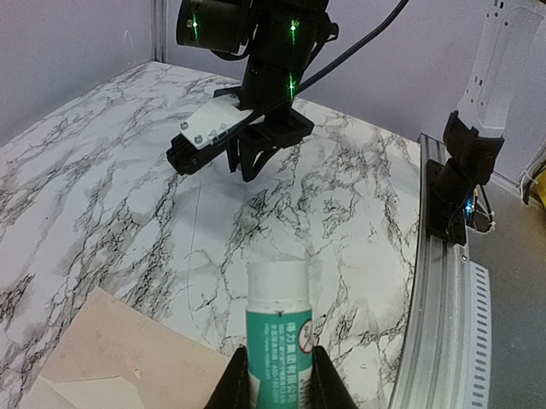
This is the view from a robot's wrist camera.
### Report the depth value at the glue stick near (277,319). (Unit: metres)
Maybe 0.071m.

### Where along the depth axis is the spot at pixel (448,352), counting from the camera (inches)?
I'd say 9.9in.

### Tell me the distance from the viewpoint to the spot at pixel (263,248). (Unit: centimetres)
Around 31.2cm.

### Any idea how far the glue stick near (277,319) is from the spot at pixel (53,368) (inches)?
Roughly 10.2in.

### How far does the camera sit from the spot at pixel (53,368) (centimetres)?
It's about 17.9cm away.

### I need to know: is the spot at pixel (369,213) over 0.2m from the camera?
Yes

